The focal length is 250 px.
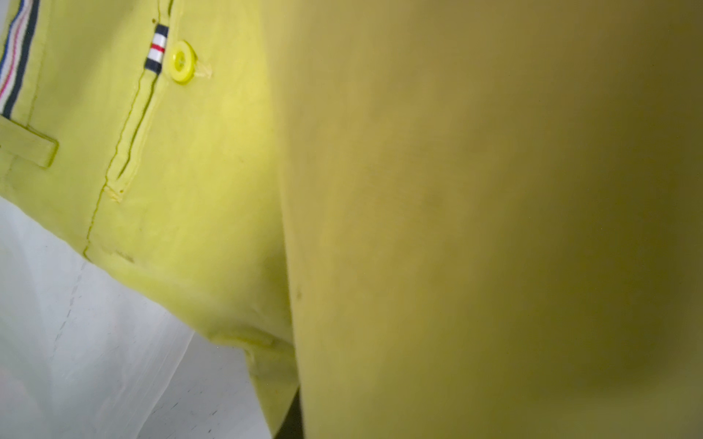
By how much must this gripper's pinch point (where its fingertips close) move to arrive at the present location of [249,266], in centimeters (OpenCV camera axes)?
(-4.7, -2.8, 2.2)

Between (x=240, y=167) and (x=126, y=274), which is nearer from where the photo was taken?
(x=240, y=167)

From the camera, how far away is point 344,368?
7.2 cm

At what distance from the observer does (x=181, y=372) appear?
0.467 feet

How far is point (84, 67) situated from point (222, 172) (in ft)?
0.361

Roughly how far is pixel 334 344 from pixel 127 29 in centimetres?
18.1

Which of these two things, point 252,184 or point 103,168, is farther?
point 103,168

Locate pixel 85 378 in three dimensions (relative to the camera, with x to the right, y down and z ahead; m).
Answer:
(-0.174, 0.100, 0.163)

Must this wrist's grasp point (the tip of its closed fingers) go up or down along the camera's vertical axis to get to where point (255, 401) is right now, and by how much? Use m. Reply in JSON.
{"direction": "down", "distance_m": 0.041}

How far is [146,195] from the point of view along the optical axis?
129 mm

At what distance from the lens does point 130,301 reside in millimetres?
152

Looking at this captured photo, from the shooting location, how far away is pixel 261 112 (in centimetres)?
11.1

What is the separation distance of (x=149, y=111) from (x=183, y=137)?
2.8 centimetres

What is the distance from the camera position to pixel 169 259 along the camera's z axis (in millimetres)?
126

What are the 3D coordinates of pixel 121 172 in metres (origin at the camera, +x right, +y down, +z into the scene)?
(-0.123, -0.022, 0.133)

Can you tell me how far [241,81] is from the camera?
0.113 meters

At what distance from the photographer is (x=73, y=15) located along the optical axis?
0.453 feet

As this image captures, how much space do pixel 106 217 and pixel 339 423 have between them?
0.525 feet

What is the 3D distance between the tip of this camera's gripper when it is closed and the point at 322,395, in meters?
0.027

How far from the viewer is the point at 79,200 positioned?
0.144 m

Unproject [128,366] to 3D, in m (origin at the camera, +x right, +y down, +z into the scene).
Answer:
(-0.136, 0.087, 0.153)

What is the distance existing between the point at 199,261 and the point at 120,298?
82 millimetres

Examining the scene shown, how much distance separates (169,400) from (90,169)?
13.3cm

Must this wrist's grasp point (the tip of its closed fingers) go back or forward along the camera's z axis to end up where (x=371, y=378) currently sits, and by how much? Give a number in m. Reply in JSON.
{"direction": "back", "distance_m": 0.027}
